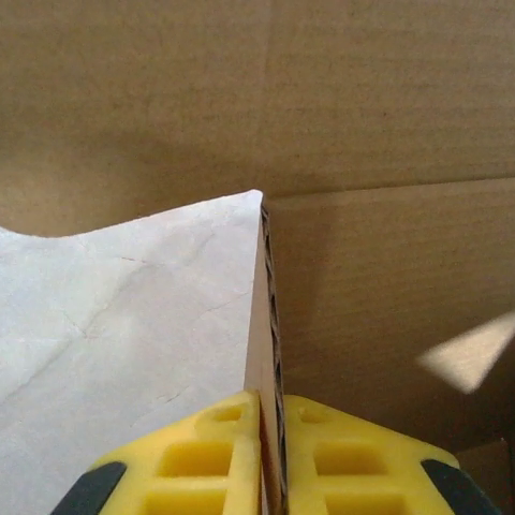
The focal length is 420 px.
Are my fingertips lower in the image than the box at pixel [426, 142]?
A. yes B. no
A. yes
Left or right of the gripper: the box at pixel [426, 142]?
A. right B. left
A. right
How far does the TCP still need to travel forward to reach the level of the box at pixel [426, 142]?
0.9 centimetres.
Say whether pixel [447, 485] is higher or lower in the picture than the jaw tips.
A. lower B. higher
A. lower
